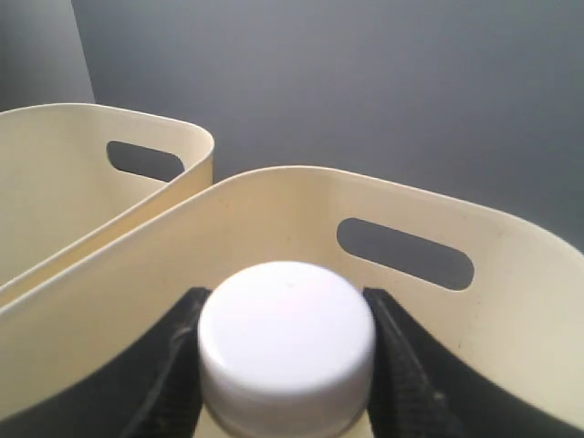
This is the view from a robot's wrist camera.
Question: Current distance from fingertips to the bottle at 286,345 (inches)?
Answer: 1.2 in

